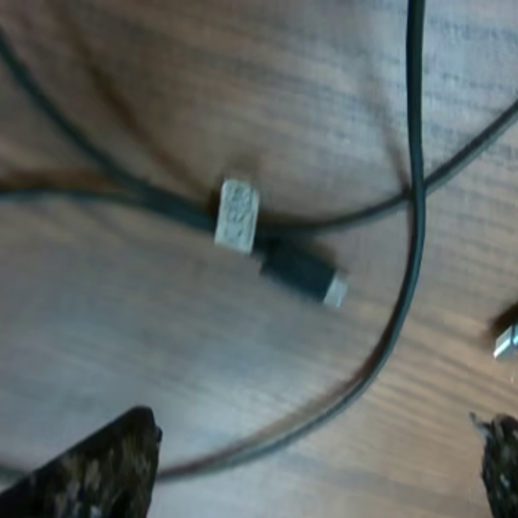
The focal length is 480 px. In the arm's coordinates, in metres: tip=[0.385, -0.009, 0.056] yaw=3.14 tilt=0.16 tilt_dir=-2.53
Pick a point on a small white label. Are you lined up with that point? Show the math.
Small white label: at (239, 207)
Spot straight below the gripper: (299, 301)
Offset right in the image ≈ -0.017 m
Offset up in the image ≈ 0.033 m
Image right, in the arm's axes = (cos(yaw), sin(yaw)) = (cos(3.14), sin(3.14)) = (-1.000, 0.002)
Image up, in the arm's axes = (-sin(yaw), cos(yaw)) = (-0.002, -1.000)
Move = offset right × image right + offset up × image up = -0.017 × (-1.000, 0.002) + 0.033 × (-0.002, -1.000) = (0.017, -0.033) m
New position = tip + move = (0.385, -0.009) + (0.017, -0.033) = (0.402, -0.042) m
Distance to move = √(0.017² + (-0.033)²) = 0.037 m
Lined up (within 0.02 m)? 0.037 ≥ 0.02, so no
